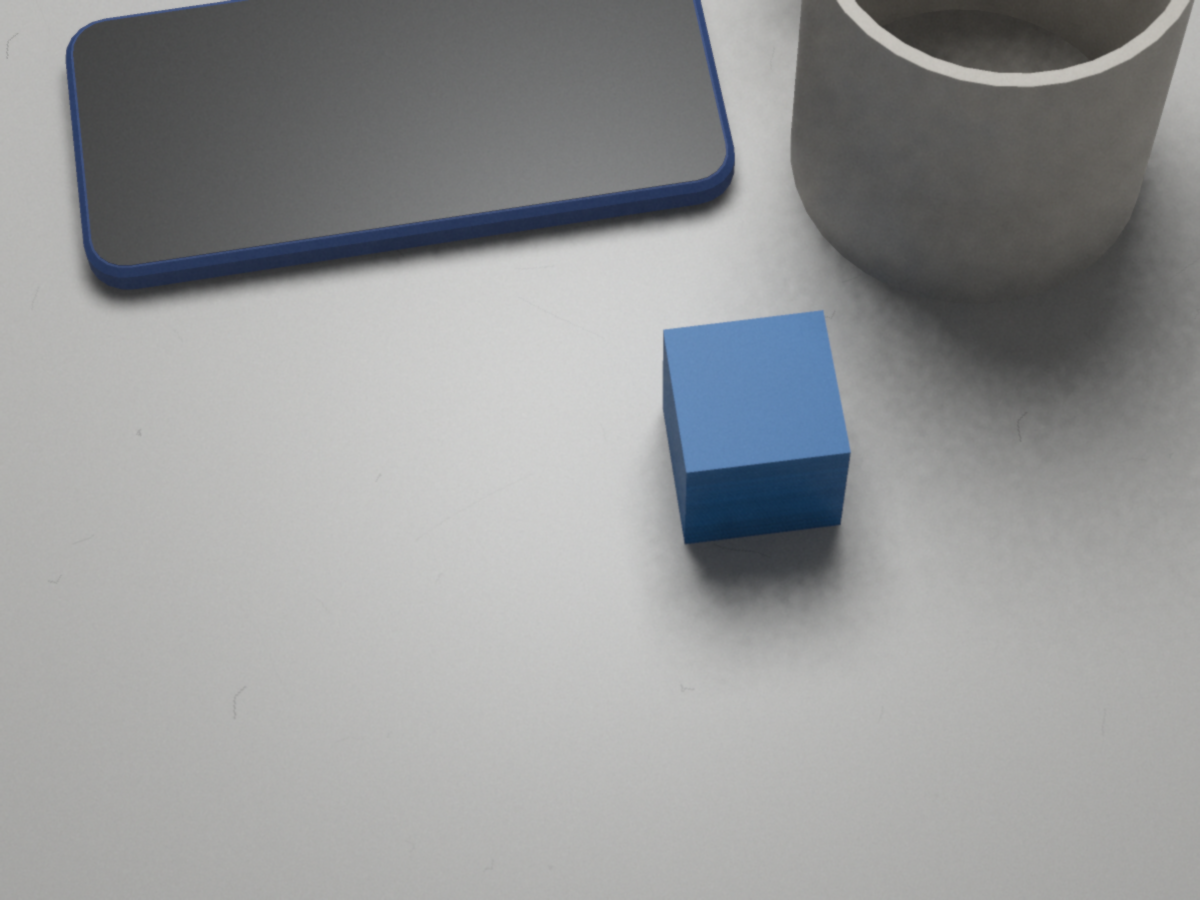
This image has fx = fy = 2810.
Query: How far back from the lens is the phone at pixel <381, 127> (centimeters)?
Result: 61.3cm
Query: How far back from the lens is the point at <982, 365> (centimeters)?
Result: 59.3cm
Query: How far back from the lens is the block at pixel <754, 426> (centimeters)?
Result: 55.1cm
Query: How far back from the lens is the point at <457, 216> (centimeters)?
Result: 60.3cm
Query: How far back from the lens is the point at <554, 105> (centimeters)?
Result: 61.5cm
